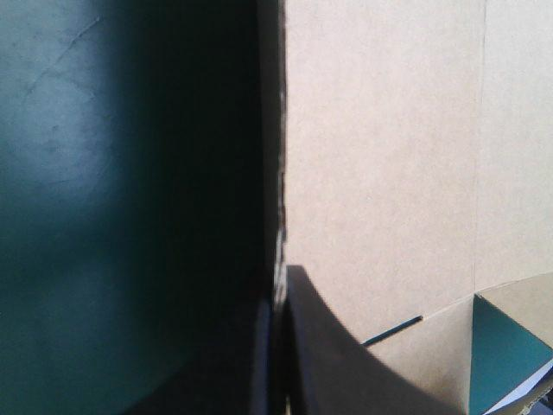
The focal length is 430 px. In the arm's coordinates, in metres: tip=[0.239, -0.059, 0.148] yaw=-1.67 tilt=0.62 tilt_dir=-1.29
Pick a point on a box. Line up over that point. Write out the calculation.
Box: at (380, 173)
Spot straight below the gripper: (180, 242)
Gap right in the image ≈ 0.124 m
Gap up in the image ≈ 0.019 m
Image right, in the arm's axes = (cos(yaw), sin(yaw)) = (cos(-1.67), sin(-1.67)) = (-0.099, -0.995)
Image up, in the arm's axes = (-sin(yaw), cos(yaw)) = (0.995, -0.099)
Move = gap right × image right + gap up × image up = 0.124 × (-0.099, -0.995) + 0.019 × (0.995, -0.099) = (0.007, -0.125) m
Target = tip + move = (0.239, -0.059) + (0.007, -0.125) = (0.246, -0.184) m
Distance to move = √(0.007² + (-0.125)²) = 0.125 m
Lined up to begin with (within 0.02 m)? 0.125 ≥ 0.02, so no
